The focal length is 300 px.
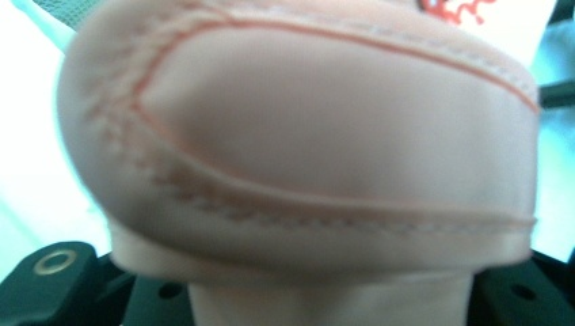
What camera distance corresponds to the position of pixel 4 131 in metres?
0.216

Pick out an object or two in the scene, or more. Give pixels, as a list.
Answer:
- cuff (299, 156)

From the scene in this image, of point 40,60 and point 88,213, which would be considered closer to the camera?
point 88,213

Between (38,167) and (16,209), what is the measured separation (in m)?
0.031

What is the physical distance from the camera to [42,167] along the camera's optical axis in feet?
0.694

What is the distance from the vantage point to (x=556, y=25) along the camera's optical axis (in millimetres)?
276

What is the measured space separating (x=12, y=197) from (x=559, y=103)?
41.3 cm

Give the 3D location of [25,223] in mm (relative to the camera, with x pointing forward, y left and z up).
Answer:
(201, 181, -41)

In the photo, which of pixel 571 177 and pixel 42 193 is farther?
pixel 571 177

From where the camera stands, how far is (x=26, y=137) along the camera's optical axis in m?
0.216

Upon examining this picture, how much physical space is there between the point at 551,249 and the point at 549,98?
0.390ft

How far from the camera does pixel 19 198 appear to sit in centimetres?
20.5

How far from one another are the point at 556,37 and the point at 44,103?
452mm

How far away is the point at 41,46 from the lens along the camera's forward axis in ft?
0.772

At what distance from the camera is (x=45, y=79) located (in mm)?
229

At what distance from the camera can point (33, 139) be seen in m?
0.216

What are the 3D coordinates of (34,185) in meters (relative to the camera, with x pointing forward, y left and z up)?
(0.208, 0.180, -0.016)
